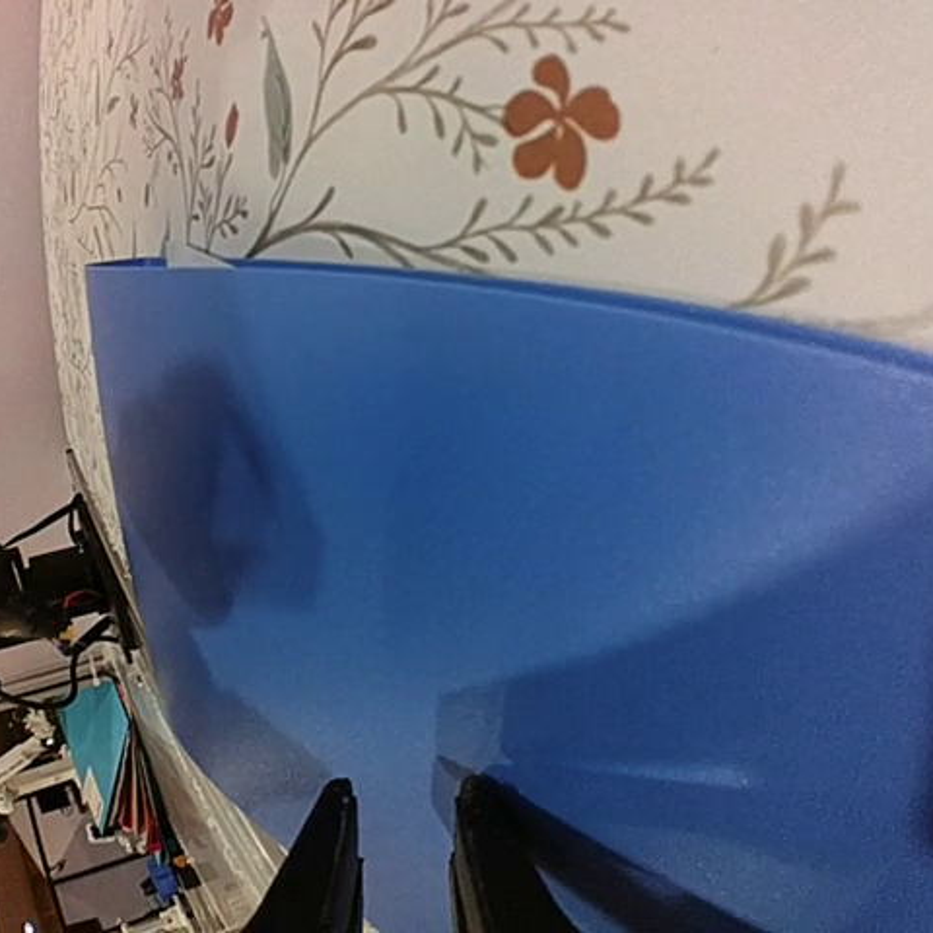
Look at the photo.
### From the wrist camera view, how far is the blue cover @ (663,564) from the fingertips? Give it in inches. Leave out the unit.
2.4

